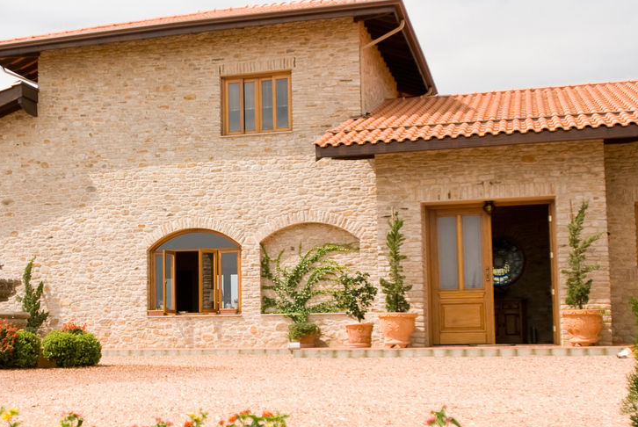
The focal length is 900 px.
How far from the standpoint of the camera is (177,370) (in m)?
12.1

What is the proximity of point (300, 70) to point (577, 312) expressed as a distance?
638cm

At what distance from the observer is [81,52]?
57.0 ft

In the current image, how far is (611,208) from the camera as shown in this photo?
16.0 m

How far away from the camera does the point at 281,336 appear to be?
52.5ft

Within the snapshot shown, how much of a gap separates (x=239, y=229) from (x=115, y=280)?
2.61 metres

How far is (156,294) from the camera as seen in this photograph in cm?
1672

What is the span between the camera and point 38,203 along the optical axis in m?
17.2

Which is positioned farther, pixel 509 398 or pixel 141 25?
pixel 141 25

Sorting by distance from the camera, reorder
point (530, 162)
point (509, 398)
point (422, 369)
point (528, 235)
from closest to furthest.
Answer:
point (509, 398) → point (422, 369) → point (530, 162) → point (528, 235)

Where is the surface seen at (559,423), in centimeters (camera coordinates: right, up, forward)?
(184, -164, 731)

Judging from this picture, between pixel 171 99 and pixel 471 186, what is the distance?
5.78 meters

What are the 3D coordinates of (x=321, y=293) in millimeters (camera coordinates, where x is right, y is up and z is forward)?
(12, -1404, 16003)

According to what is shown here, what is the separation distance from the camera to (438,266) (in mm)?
15959

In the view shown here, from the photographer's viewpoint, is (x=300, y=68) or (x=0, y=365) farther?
(x=300, y=68)

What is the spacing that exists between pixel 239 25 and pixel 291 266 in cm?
449

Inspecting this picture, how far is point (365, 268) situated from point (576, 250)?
3362 millimetres

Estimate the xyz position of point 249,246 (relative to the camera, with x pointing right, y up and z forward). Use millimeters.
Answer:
(-1291, -599, 16405)

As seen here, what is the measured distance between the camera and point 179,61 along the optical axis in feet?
56.1

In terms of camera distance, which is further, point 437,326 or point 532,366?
point 437,326

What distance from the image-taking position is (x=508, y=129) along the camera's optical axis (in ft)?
49.0

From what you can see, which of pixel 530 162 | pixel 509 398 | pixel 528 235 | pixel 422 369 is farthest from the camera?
pixel 528 235

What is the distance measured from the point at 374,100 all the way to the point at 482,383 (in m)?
8.97
